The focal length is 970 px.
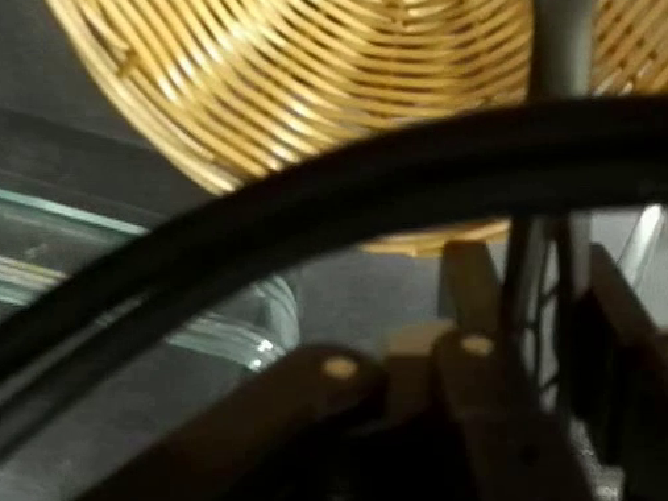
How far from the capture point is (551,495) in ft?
0.300

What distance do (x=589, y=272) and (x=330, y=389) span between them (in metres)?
0.060

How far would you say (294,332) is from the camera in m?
0.304

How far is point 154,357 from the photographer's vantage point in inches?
12.26

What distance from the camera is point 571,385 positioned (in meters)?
0.158

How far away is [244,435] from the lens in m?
0.107

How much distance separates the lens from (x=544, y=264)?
0.152m

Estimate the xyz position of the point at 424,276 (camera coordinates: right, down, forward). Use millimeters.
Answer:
(28, 8, 296)

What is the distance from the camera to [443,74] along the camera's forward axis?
0.796 ft

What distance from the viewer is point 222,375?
31.5 cm

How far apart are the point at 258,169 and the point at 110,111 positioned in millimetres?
72

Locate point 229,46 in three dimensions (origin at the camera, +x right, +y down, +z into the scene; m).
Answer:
(-0.025, -0.049, 0.229)

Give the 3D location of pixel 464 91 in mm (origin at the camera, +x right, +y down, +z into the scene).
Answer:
(33, -40, 239)

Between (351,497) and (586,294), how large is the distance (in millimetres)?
57

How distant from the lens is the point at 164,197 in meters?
0.284

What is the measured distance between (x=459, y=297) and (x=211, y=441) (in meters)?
0.053

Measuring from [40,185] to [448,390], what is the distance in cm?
19.9

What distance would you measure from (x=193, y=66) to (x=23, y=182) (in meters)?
0.090
